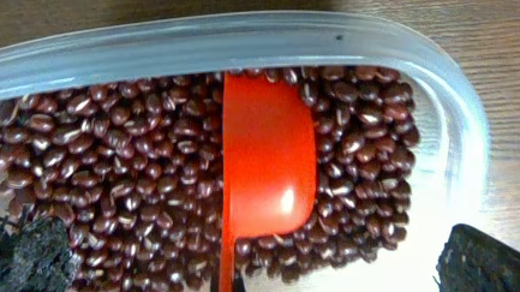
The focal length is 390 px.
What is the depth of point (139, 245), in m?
0.139
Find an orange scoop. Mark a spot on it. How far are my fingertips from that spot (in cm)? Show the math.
Where the fingertips would meet: at (259, 240), depth: about 9.5 cm
Orange scoop: at (268, 133), depth: about 11.9 cm
Forward = object depth - fingertip depth = 11.9 - 9.5 = 2.4 cm
Right of the fingertips: about 0.3 cm
Down from the fingertips: about -2.4 cm
Total distance = sqrt(forward^2 + right^2 + down^2) = sqrt(2.4^2 + 0.3^2 + (-2.4)^2) = 3.4 cm
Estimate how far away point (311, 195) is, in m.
0.125
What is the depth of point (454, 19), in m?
0.167
